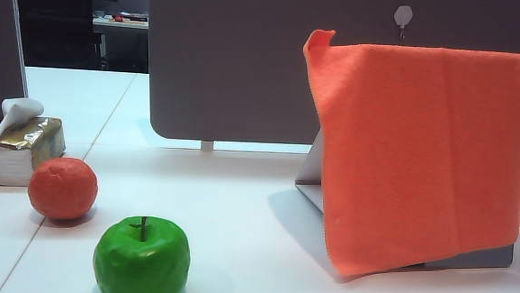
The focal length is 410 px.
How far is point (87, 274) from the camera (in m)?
0.395
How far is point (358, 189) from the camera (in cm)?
41.9
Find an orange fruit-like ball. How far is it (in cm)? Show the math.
Pixel: (62, 188)
Opposite edges: (62, 157), (62, 220)
Span in the image = 220 − 157 = 63 px
Physical span ≈ 7.0 cm
Depth = focal length × physical span ÷ span in the image = 410 × 7.0 ÷ 63 = 45.6 cm
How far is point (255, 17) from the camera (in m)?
0.649
